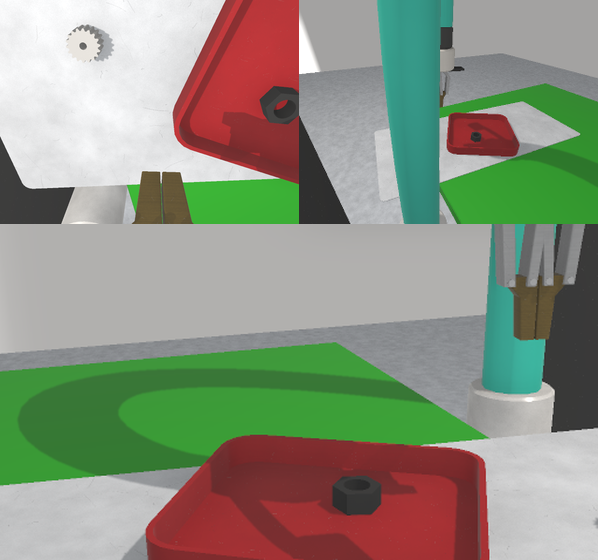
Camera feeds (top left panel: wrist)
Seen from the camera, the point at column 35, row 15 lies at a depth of 21.8 centimeters.
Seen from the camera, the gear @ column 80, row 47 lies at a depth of 21.6 centimeters.
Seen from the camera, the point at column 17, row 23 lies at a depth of 22.2 centimeters.
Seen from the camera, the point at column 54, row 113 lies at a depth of 26.8 centimeters.
